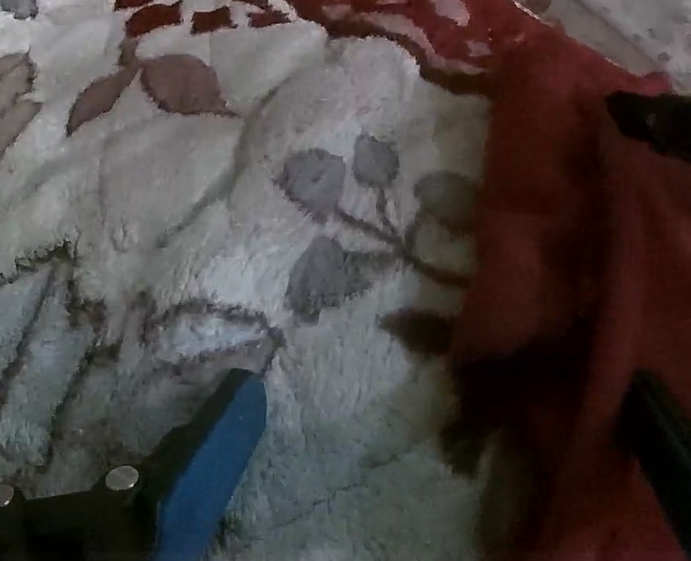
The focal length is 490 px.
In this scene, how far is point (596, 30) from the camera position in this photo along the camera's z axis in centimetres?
25.5

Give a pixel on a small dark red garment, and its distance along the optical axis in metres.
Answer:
(675, 311), 0.122 metres

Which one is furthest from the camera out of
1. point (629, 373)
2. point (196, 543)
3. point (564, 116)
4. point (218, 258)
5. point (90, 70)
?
point (90, 70)

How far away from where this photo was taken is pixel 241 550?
10.6 centimetres

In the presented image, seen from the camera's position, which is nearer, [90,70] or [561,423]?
[561,423]

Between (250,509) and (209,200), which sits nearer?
(250,509)

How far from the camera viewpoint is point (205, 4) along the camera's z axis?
21.4cm

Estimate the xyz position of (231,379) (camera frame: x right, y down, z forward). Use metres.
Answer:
(-0.027, 0.023, 0.111)

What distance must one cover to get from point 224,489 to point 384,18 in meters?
0.196

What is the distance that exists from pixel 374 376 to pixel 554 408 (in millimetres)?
49

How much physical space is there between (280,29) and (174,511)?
20.0 cm

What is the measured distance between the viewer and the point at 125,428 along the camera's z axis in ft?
0.364

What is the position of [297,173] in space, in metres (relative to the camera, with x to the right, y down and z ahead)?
(-0.015, -0.032, 0.145)

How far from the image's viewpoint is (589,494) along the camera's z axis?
0.099 metres

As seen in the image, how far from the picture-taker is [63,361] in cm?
12.1

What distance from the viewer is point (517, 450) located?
122mm

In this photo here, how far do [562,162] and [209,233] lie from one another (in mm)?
113

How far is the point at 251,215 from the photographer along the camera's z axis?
0.453 feet
